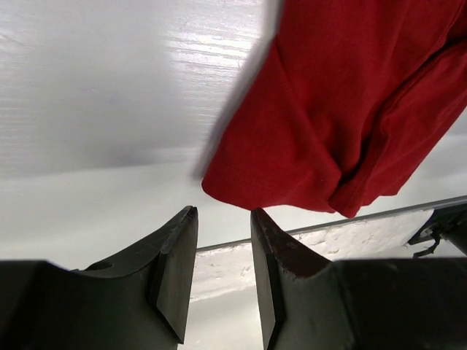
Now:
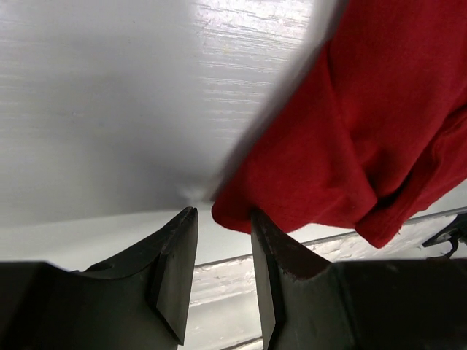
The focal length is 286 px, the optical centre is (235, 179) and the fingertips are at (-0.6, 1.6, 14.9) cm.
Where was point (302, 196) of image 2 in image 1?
[275, 168]
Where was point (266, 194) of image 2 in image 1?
[244, 163]
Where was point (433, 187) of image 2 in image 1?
[387, 161]
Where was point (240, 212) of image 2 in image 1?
[224, 181]
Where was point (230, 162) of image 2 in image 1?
[212, 135]
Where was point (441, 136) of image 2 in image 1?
[385, 115]
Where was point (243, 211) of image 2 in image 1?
[227, 180]
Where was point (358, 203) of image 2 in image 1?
[325, 174]
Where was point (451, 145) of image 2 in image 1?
[396, 124]
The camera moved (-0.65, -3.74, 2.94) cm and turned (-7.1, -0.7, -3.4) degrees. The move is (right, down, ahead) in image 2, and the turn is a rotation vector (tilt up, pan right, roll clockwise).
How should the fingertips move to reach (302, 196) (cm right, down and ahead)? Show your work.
Same point in image 1: (275, 168)
Lens distortion: small
With the camera's turn undone = (275, 168) rotated by (7.1, 0.7, 3.4) degrees = (281, 135)
Parallax in y = 135 - 196 = -61 px
Pixels from centre = 135 - 179 = -44 px
Depth = (focal length * move down - pixels from centre * move ahead) / parallax = (286 * (-3.74) - (-44) * 2.94) / (-61) = (-1069.64 - (-129.36)) / (-61) = -940.28 / (-61) = 15.4 cm
Right of the camera = (x - centre x) * depth / focal length = (302 - 235) * 15.4 / 286 = 3.6 cm
Down from the camera = (y - centre y) * depth / focal length = (196 - 179) * 15.4 / 286 = 0.9 cm
From the fingertips = (right, down, depth) - fingertips = (3.6, 0.9, 15.4) - (-0.6, 1.6, 14.9) = (4.2, -0.7, 0.5) cm
Would the fingertips close on that exact spot? maybe
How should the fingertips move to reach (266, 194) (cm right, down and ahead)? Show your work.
Same point in image 1: (244, 163)
Lens distortion: small
With the camera's turn undone = (244, 163) rotated by (7.1, 0.7, 3.4) degrees = (250, 128)
Parallax in y = 128 - 194 = -66 px
Pixels from centre = 128 - 179 = -51 px
Depth = (focal length * move down - pixels from centre * move ahead) / parallax = (286 * (-3.74) - (-51) * 2.94) / (-66) = (-1069.64 - (-149.94)) / (-66) = -919.7 / (-66) = 13.9 cm
Right of the camera = (x - centre x) * depth / focal length = (266 - 235) * 13.9 / 286 = 1.5 cm
Down from the camera = (y - centre y) * depth / focal length = (194 - 179) * 13.9 / 286 = 0.7 cm
From the fingertips = (right, down, depth) - fingertips = (1.5, 0.7, 13.9) - (-0.6, 1.6, 14.9) = (2.1, -0.9, -1.0) cm
Would the fingertips close on that exact spot? maybe
